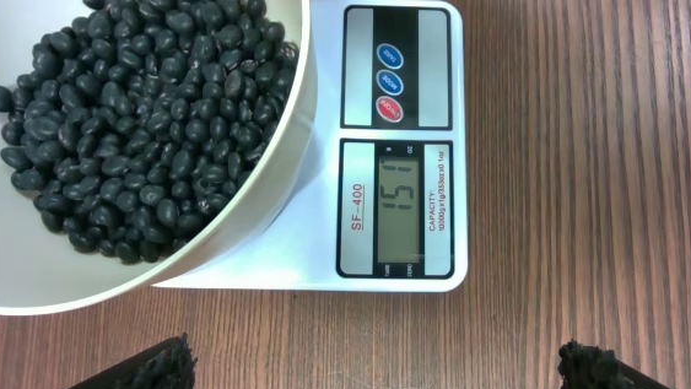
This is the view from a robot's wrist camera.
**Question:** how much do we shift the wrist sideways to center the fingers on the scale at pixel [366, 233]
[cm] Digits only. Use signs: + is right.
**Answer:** -0.9

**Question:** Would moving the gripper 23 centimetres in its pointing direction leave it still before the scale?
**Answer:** No

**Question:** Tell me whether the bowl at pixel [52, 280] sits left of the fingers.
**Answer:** Yes

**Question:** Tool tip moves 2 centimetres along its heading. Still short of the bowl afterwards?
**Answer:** Yes

